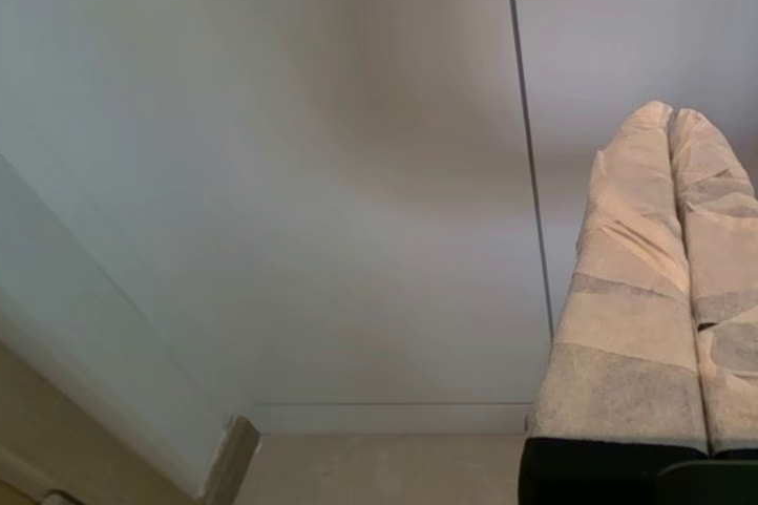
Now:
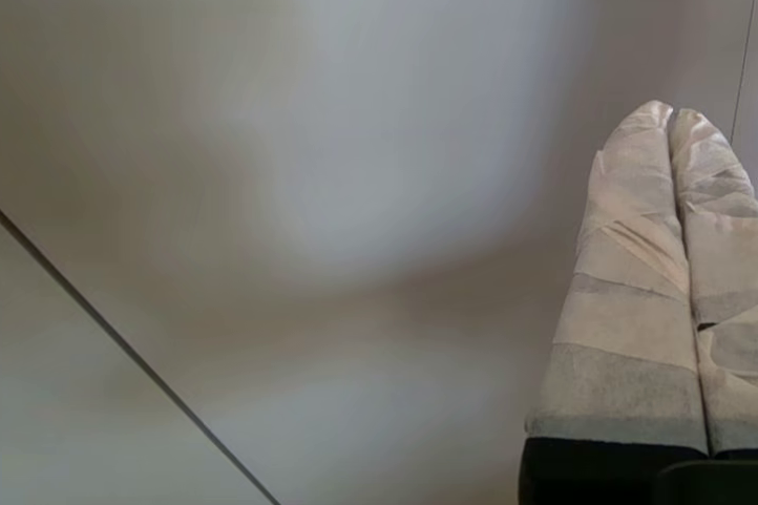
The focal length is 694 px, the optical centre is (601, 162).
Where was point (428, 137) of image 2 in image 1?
out of view
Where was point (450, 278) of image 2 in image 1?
[749, 147]
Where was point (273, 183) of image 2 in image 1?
[669, 14]
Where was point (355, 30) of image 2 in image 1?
out of view
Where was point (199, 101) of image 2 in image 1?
out of view
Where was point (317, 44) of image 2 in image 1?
out of view
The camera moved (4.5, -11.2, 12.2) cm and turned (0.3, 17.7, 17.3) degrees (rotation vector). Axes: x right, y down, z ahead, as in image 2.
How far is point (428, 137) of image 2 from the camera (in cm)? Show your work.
In image 1: out of view, so can't triangulate
Depth by eye ≈ 44.3 cm
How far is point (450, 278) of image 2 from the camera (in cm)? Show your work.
In image 1: (749, 147)
Lens distortion: small
Without the rotation = (749, 147) rotated by (-0.3, -17.7, -17.3) degrees = (525, 140)
Disparity in y = 140 − 278 = -138 px
Pixels from centre = 140 − 162 = -22 px
Depth = (focal length × move down − pixels from centre × move ahead) ÷ disparity = (694 × (-11.2) − (-22) × 12.2) ÷ (-138) = (-7772.8 − (-268.4)) ÷ (-138) = -7504.4 ÷ (-138) = 54.4 cm
